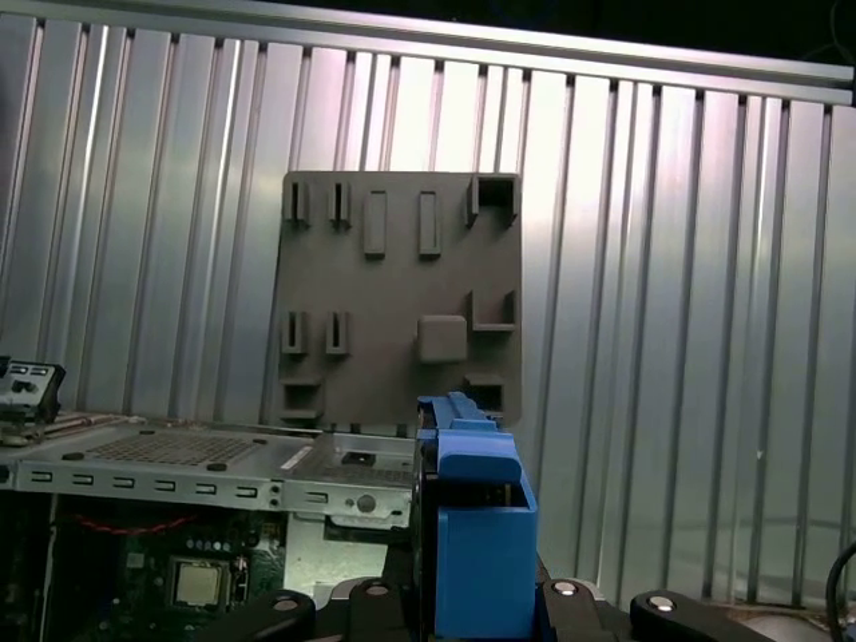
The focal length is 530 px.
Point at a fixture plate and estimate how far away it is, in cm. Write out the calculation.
Position in the image: (400, 294)
Edge pixels: (392, 425), (397, 172)
Span in pixels = √((397 - 392)² + (425 - 172)²) = 253 px
Actual span ≈ 21.8 cm
Distance from the camera = focal length × actual span / span in pixels = 530 × 21.8 / 253 = 45.7 cm
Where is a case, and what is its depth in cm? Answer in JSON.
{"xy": [174, 462], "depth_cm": 30.1}
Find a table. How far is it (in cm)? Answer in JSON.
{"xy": [694, 336], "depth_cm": 46.8}
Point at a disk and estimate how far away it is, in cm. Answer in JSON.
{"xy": [476, 535], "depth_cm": 10.8}
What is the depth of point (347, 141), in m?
0.468
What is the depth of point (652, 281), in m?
0.469
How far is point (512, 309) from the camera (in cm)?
42.4
